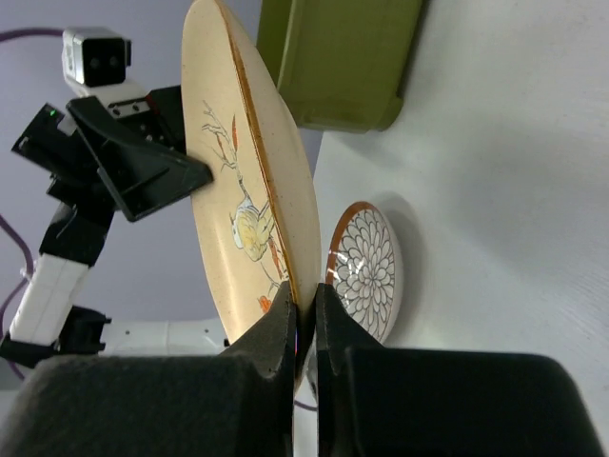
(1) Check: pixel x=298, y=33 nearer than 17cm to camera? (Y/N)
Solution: N
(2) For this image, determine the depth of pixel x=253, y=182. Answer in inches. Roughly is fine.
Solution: 8in
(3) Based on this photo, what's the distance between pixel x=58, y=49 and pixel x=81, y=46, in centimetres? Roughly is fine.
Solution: 45cm
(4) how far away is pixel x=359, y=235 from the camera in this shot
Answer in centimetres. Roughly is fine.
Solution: 53cm
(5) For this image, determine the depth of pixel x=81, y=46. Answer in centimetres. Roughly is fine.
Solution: 29cm
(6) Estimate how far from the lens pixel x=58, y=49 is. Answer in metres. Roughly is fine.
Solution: 0.63m
